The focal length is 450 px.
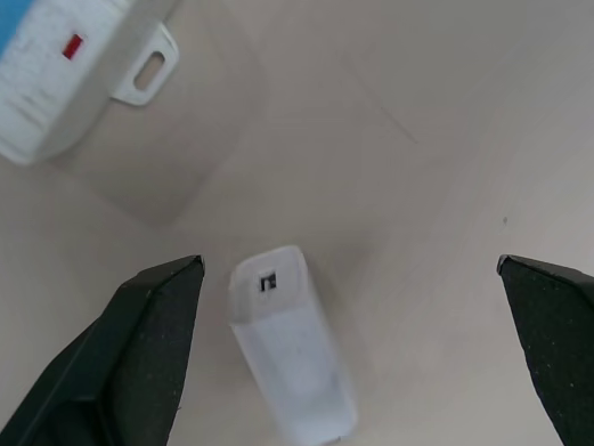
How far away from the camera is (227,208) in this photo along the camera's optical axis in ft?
0.452

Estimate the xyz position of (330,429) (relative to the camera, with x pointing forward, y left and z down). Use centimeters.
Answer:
(13.1, -1.0, 6.1)

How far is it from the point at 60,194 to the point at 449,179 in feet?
0.383

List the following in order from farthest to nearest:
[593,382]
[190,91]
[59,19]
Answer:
1. [190,91]
2. [59,19]
3. [593,382]

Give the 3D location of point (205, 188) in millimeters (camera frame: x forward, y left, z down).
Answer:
(135, 27, -10)

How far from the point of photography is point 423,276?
0.152 meters

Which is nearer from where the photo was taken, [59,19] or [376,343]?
[59,19]

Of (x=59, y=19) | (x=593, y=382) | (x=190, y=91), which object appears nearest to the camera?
(x=593, y=382)

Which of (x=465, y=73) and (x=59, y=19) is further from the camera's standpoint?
(x=465, y=73)

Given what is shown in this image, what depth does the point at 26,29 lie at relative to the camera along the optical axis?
0.090 meters

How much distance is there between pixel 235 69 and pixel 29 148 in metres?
0.055

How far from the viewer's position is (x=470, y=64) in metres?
0.130

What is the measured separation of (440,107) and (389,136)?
0.057 feet

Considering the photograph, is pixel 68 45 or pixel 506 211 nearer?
pixel 68 45

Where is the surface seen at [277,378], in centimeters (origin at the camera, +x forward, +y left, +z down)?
(12.4, 0.5, 4.3)

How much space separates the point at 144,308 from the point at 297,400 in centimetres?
7.1

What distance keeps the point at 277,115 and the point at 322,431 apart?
0.094 m

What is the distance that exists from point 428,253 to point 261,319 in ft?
0.210

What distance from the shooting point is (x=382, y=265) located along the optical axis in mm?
150

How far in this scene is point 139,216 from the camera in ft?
0.446

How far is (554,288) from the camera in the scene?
3.18 inches

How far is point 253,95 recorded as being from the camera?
0.127 m

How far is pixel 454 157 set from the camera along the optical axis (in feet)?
0.457
